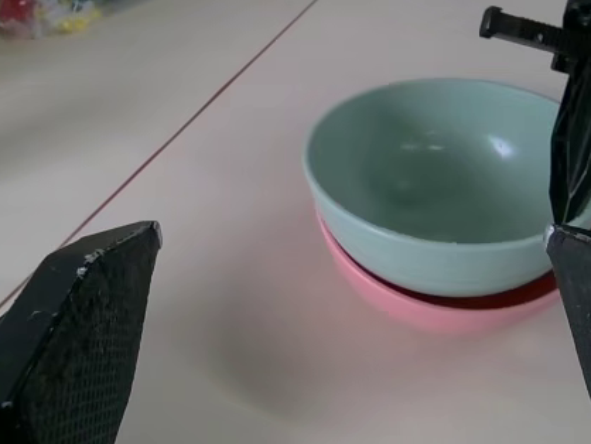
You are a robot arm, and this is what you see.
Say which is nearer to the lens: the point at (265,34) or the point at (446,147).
The point at (446,147)

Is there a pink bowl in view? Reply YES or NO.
YES

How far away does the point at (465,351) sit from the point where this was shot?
About 25.0 centimeters

